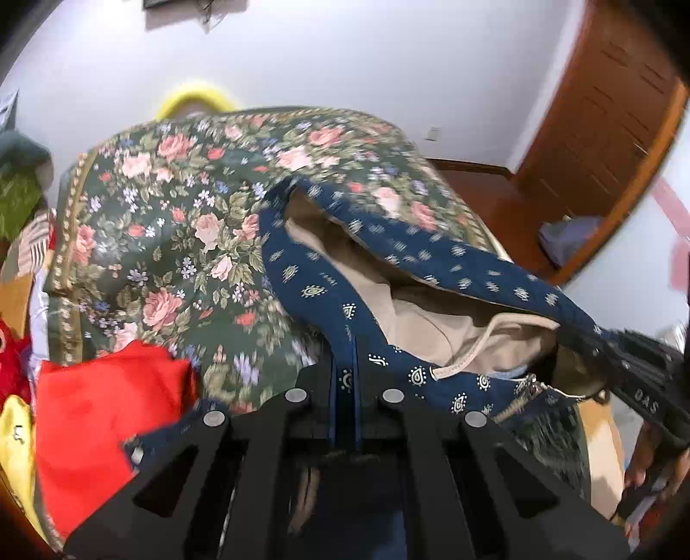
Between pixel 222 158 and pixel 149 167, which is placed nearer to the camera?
pixel 149 167

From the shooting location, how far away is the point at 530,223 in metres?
1.444

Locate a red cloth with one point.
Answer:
(99, 414)

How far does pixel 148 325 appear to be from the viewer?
0.277m

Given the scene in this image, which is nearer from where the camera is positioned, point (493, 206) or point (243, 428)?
point (243, 428)

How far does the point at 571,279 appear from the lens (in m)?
0.894

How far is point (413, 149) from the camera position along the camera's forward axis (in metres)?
0.523

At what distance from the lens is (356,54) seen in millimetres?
856

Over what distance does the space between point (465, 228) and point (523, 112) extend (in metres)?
1.752

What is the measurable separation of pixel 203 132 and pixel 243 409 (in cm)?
43.1

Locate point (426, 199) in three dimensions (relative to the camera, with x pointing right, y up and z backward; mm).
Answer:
(129, 127, -401)

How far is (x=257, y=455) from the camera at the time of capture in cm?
5.1

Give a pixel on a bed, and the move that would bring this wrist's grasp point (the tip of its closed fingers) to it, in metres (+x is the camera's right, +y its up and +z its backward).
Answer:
[164, 241], offset (-0.231, 0.080, -0.148)

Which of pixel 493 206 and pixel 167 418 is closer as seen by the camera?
pixel 167 418

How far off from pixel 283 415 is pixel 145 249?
315mm

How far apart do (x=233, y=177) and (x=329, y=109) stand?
272 millimetres

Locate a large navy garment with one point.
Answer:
(328,284)

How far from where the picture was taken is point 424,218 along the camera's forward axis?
0.381 m

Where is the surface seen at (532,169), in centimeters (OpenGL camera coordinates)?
(137.5, 79.5, -148.0)

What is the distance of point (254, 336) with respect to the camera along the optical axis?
0.228 m
